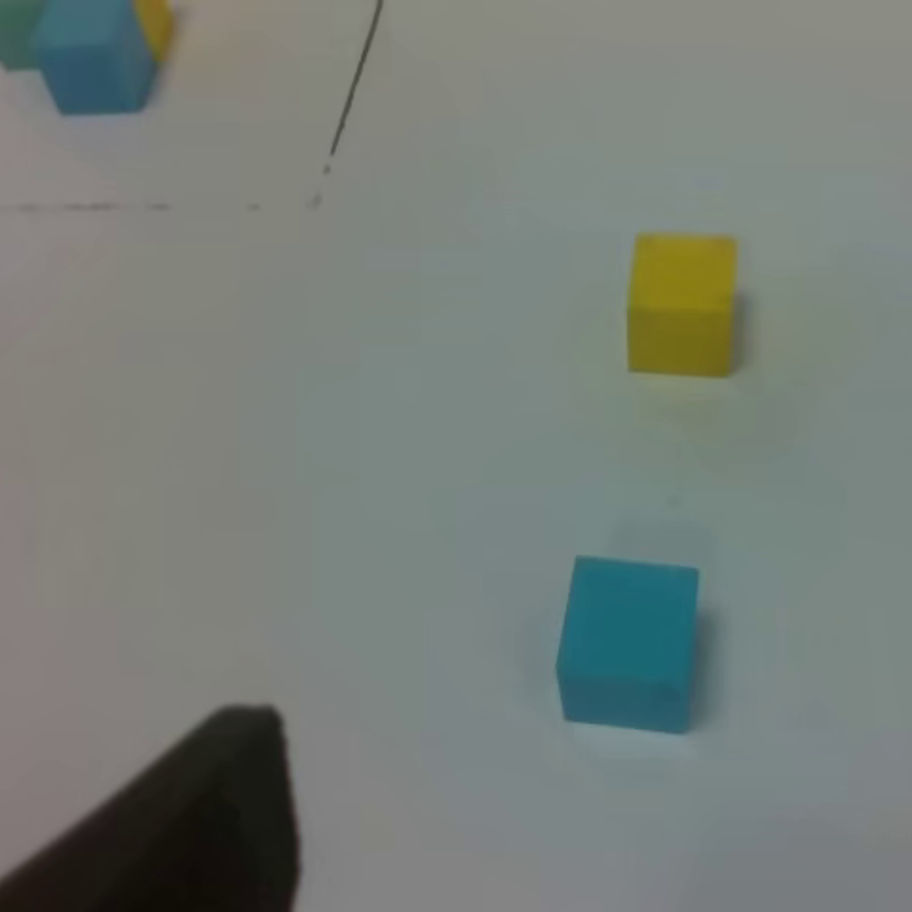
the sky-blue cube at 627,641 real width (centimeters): 4
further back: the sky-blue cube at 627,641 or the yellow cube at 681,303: yellow cube
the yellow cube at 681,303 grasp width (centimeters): 4
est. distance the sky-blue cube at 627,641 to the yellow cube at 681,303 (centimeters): 15
